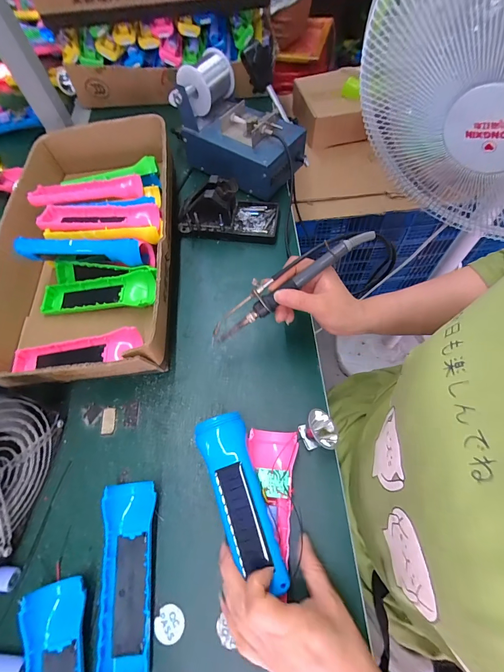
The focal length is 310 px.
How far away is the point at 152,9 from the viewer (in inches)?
21.51

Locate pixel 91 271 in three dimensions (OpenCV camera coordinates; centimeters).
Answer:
(-22.2, -8.9, 42.3)

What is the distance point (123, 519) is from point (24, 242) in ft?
1.147

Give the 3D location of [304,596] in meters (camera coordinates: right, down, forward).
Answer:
(0.045, 0.222, 0.260)

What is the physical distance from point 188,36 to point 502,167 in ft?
2.034

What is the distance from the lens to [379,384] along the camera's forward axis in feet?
1.389

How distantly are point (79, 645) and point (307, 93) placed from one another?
3.772 feet

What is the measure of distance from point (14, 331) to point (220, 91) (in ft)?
1.605

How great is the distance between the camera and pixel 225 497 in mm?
281

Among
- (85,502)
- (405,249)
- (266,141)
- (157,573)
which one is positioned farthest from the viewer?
(405,249)

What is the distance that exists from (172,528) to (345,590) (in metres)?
0.172

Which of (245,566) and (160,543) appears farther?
(160,543)

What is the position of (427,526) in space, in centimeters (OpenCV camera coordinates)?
(10.3, 11.1, 17.8)

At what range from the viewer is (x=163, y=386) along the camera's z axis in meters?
0.383

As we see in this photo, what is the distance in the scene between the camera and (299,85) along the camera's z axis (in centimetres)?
86.0

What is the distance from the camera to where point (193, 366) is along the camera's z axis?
39.3 cm

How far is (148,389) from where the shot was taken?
0.382 meters

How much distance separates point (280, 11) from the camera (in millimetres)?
1132

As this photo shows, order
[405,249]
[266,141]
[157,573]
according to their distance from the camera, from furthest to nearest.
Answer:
[405,249] → [266,141] → [157,573]

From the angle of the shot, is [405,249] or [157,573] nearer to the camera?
[157,573]

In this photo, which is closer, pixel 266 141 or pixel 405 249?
pixel 266 141

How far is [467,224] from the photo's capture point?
509 millimetres

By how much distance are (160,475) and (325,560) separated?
0.608ft
